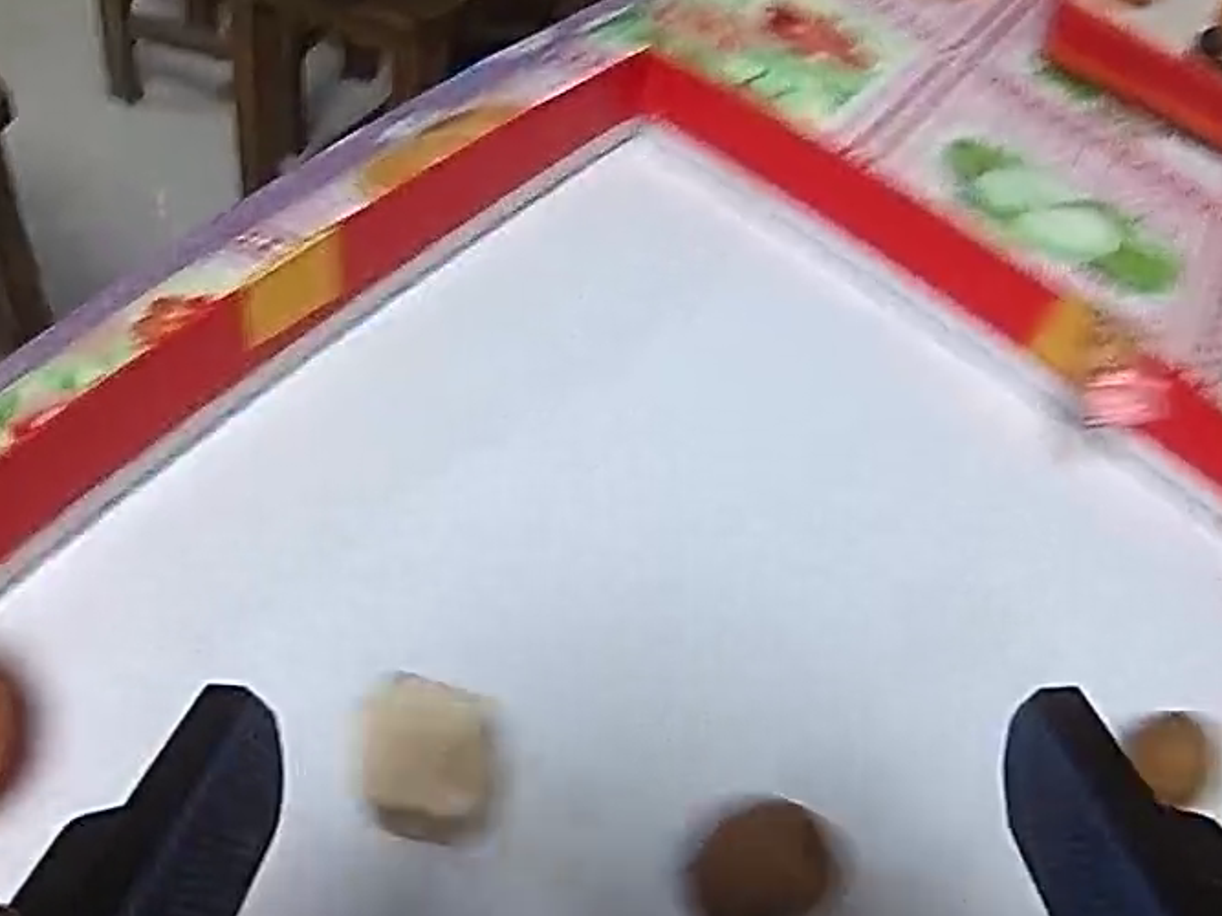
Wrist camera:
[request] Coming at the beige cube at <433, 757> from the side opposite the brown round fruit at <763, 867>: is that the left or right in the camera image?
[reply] left
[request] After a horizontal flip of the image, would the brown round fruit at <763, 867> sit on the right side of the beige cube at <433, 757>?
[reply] no
